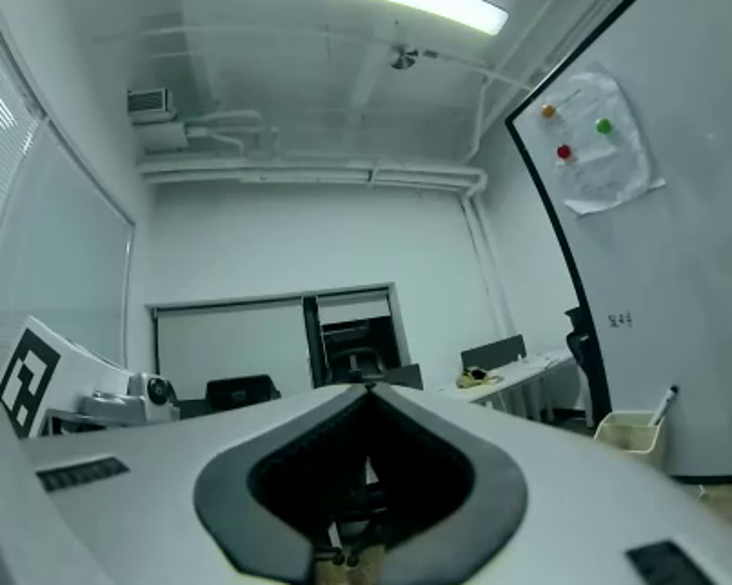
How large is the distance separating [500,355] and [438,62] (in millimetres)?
2866

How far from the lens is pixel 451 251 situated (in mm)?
2839

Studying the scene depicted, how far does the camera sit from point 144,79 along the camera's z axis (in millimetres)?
1469

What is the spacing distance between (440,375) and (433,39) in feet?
9.929

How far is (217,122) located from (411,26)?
6.006 feet

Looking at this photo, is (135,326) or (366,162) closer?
(135,326)

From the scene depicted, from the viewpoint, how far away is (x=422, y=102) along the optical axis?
7.888 ft

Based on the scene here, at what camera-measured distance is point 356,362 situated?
1.443 m

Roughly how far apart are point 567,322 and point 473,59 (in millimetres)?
2674

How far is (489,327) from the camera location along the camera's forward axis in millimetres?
2734

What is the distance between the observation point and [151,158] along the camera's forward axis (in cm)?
176.2

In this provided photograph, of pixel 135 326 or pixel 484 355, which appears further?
pixel 484 355

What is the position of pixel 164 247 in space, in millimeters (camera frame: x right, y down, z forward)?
(-1757, -337, 2070)

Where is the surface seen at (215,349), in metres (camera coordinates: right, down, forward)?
(-1.215, 0.487, 2.090)

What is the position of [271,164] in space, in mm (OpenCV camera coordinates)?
(-806, -1056, 2077)

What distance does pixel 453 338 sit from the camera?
2606 millimetres

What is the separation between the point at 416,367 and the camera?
2.324 metres

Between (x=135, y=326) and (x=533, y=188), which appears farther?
(x=533, y=188)

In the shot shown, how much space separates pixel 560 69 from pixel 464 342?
248.2cm

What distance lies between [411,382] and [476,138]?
8.257 ft

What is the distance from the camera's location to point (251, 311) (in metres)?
2.239
